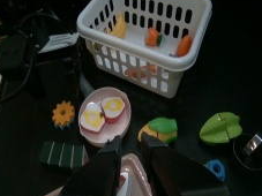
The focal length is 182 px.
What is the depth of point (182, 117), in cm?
42.3
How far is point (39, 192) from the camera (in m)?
0.36
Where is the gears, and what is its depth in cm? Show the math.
Location: (63, 114)
Edge pixels: (52, 114), (74, 114)
Apparent size = 74 − 52 = 22 px
Physical size ≈ 5.5 cm
Distance = focal length × physical size ÷ apparent size = 182 × 5.5 ÷ 22 = 45.5 cm
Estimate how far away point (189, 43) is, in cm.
48.5
